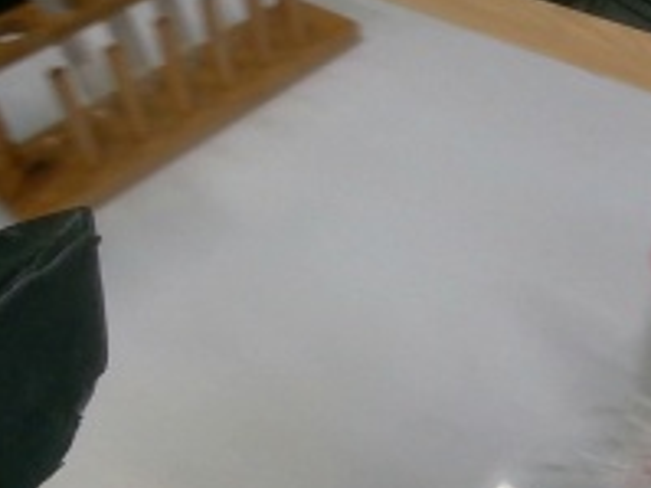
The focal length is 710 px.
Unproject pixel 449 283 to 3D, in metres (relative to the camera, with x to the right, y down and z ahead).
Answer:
(0.056, 0.017, 0.319)

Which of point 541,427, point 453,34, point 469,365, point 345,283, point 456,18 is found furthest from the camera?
point 456,18

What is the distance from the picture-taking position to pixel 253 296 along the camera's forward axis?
1.075 feet

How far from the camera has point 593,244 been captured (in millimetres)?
325

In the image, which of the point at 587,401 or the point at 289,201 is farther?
the point at 289,201

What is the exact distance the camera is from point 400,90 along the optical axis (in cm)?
42.7

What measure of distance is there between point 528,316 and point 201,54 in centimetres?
26.0

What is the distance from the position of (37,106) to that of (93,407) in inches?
9.32

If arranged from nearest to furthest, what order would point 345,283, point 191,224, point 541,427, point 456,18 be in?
1. point 541,427
2. point 345,283
3. point 191,224
4. point 456,18

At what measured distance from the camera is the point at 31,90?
0.47 meters

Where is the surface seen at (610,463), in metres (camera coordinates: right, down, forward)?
(0.102, 0.078, 0.253)

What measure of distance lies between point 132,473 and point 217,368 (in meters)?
0.05

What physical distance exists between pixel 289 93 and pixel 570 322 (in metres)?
0.23

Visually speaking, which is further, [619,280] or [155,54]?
[155,54]

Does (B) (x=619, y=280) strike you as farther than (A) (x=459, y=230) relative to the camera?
No

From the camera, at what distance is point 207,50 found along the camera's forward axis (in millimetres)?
442

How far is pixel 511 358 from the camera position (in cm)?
28.8

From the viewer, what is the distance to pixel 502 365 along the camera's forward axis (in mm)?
287

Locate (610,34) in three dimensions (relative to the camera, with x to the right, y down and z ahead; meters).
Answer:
(0.202, -0.148, 0.481)

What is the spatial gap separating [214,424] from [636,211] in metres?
0.22

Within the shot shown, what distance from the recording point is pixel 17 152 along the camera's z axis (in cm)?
38.6

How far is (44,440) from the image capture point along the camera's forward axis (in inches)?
3.08

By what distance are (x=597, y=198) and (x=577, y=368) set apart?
102 mm
